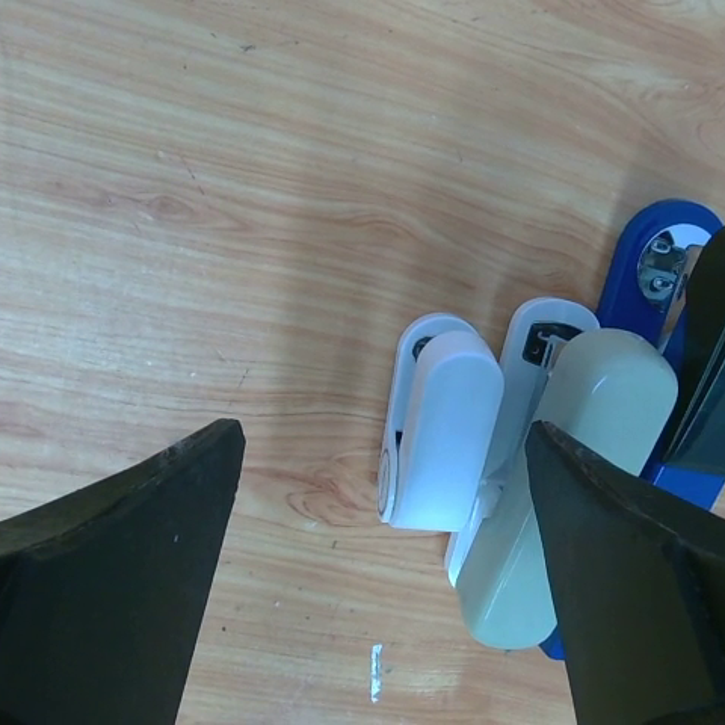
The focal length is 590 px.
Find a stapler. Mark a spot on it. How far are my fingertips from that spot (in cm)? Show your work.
Where the fingertips would meet: at (382, 436), depth ~ 14.9 cm
Stapler: at (675, 378), depth ~ 14.5 cm
Ahead = object depth - fingertip depth = 14.5 - 14.9 = -0.4 cm
Right of the fingertips ~ 7.3 cm
Down from the fingertips ~ -1.5 cm
Distance = sqrt(ahead**2 + right**2 + down**2) = sqrt((-0.4)**2 + 7.3**2 + (-1.5)**2) = 7.5 cm
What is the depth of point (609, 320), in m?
0.191
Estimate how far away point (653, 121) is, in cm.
18.3
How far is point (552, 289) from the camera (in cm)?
19.2
